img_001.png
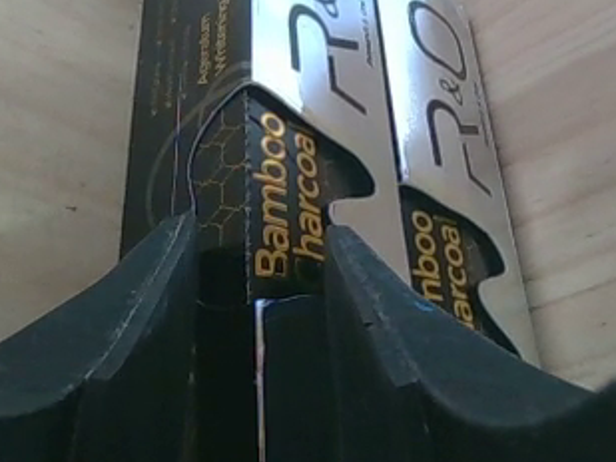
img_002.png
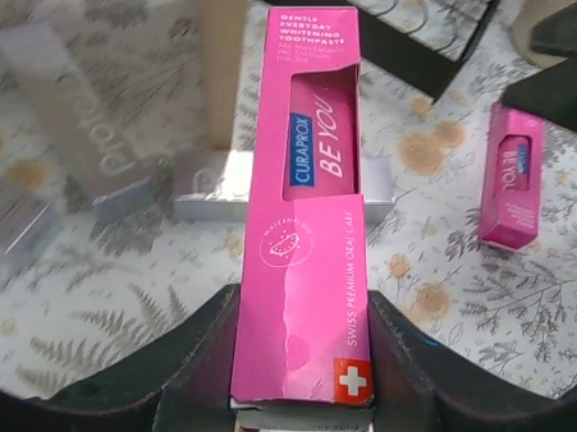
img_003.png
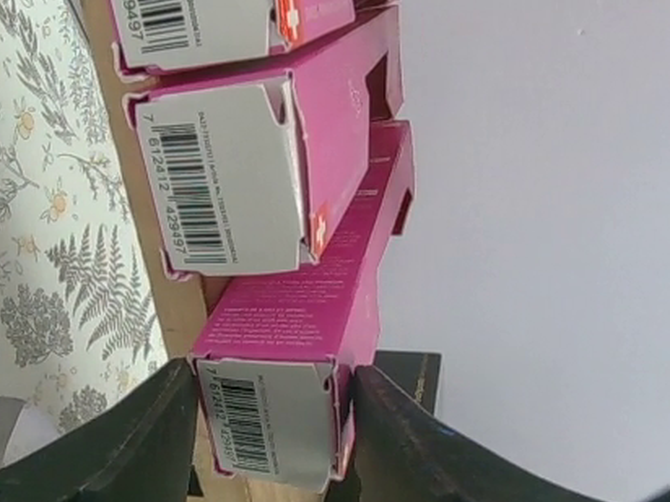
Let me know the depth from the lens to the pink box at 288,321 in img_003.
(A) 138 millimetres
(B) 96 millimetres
(A) 138 millimetres
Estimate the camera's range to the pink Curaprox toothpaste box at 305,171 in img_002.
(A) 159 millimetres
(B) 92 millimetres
(A) 159 millimetres
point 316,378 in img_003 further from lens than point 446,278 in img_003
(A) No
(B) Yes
(A) No
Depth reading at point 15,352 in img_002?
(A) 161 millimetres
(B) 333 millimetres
(B) 333 millimetres
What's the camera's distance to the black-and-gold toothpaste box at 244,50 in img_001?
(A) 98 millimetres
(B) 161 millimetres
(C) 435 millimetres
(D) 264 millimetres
(B) 161 millimetres
